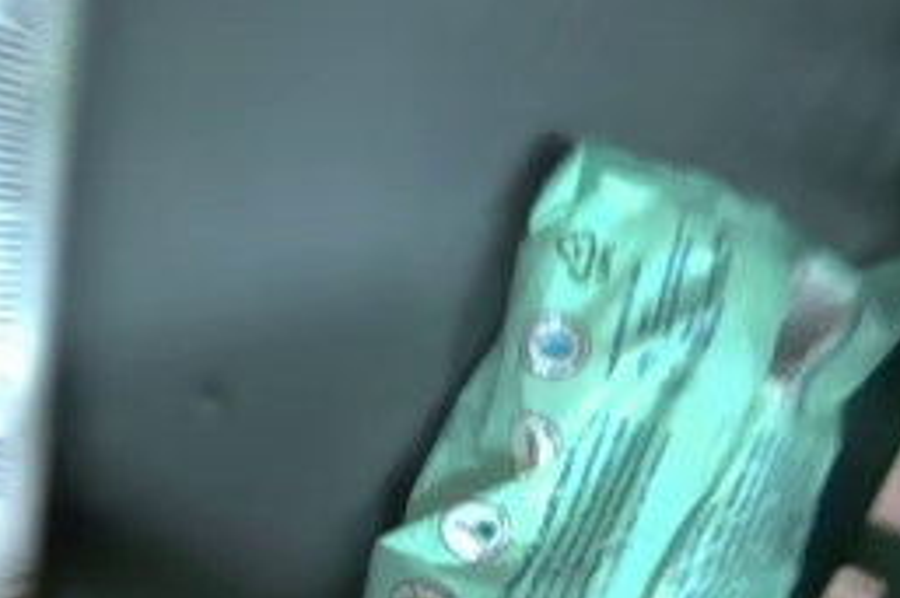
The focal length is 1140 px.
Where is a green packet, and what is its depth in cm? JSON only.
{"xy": [579, 575], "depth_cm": 18.6}
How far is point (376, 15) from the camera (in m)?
0.227
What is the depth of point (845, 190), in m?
0.234
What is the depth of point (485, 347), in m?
0.224
